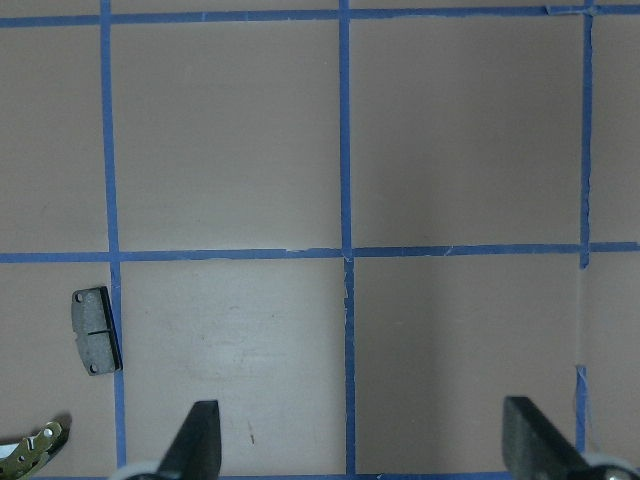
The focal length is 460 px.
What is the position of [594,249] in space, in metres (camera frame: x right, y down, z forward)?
(0.279, 0.008, 0.475)

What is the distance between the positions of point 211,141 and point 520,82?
1.042 ft

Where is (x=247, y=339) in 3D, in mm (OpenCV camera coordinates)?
(-78, 102, 483)

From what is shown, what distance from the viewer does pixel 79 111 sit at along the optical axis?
47.0 centimetres

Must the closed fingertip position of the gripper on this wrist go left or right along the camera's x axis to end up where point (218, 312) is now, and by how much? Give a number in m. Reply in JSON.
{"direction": "left", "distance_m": 0.120}

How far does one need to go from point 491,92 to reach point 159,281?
38.9cm

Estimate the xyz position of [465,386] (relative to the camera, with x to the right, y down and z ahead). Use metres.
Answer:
(0.149, 0.151, 0.484)

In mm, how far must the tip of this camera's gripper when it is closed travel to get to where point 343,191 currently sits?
332

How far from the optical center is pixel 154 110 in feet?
1.543

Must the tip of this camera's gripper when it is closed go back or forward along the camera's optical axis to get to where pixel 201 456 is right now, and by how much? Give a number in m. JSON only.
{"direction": "back", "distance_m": 0.035}

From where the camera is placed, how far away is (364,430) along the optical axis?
1.599 ft

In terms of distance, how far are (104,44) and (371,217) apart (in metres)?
0.321

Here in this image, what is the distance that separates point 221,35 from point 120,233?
0.741 feet

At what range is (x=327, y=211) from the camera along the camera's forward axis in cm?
47.5

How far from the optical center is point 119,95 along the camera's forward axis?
0.469 metres

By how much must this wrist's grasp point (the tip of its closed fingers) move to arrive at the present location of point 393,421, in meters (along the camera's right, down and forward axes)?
(0.062, 0.131, 0.326)

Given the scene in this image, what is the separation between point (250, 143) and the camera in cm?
47.2

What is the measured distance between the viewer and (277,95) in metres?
0.469

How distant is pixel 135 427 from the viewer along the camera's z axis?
488 millimetres

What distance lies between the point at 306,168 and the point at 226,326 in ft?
0.601

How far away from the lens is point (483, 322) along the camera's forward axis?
48.0 centimetres

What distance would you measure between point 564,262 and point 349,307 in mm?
225
